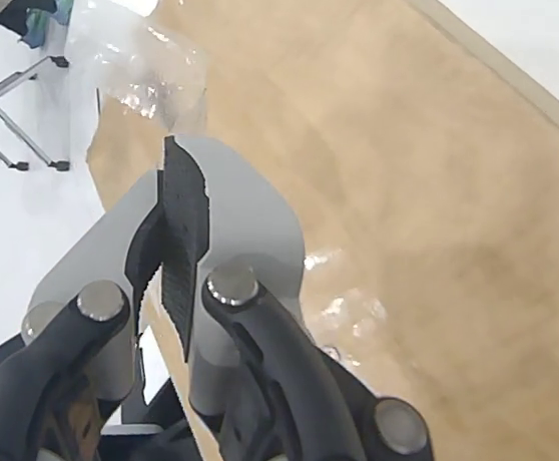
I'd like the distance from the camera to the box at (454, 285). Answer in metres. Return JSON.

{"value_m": 0.19}

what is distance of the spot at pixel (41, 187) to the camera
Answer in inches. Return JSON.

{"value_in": 84}

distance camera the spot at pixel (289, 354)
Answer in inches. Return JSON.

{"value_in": 3}

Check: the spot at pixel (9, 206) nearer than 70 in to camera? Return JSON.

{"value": false}

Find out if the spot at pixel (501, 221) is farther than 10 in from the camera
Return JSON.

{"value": false}

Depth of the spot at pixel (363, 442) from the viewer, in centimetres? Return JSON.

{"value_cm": 8}

